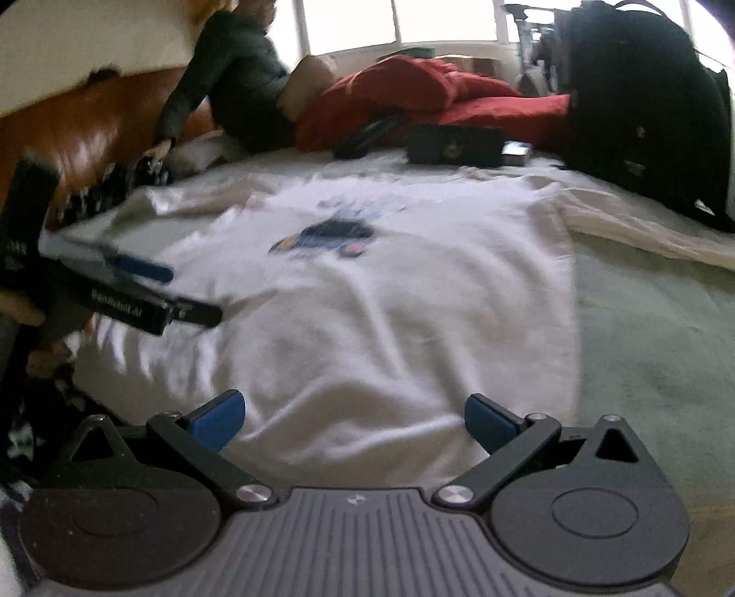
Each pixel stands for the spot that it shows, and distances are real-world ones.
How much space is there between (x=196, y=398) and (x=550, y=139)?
2.931 ft

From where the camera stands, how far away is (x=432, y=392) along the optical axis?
0.538ft

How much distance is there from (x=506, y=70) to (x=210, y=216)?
2056 millimetres

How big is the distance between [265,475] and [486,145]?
63.2 centimetres

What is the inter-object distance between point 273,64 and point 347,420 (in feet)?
4.762

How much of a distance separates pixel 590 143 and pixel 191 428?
754 millimetres

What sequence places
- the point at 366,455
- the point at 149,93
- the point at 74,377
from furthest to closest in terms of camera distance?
the point at 149,93 > the point at 74,377 > the point at 366,455

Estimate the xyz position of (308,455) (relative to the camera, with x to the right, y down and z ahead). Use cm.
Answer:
(-2.1, 6.5, 15.0)

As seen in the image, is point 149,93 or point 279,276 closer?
point 279,276

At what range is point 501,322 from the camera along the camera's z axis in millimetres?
193

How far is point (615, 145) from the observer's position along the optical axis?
44.4cm

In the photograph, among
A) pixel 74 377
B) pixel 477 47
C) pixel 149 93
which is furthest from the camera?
pixel 477 47

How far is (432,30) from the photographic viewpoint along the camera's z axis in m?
1.825

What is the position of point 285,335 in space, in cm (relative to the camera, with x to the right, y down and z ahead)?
(-4.3, 1.3, 21.0)

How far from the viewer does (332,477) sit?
141 millimetres

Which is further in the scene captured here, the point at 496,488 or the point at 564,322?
the point at 564,322

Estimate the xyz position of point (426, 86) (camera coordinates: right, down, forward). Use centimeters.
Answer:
(19.7, -63.0, 77.8)

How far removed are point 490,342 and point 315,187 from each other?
402 mm

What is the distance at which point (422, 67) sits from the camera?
0.780m

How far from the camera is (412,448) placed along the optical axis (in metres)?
0.143

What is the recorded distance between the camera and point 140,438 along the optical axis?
0.246ft

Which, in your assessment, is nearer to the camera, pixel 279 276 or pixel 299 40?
pixel 279 276

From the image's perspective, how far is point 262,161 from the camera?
95.4 centimetres
